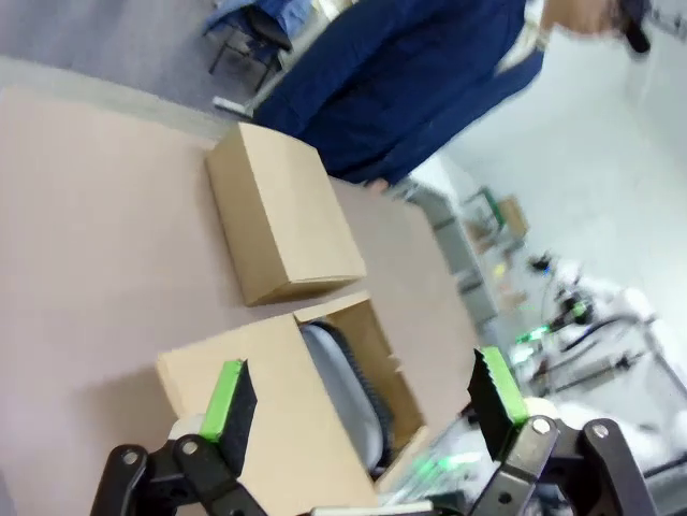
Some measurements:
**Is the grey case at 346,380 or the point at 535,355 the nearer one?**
grey case at 346,380

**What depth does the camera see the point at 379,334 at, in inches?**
23.3

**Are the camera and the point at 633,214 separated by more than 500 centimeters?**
no

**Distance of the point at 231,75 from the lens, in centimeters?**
209.2

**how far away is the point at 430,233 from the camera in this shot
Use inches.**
48.0

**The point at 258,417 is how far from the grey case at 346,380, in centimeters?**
17.5

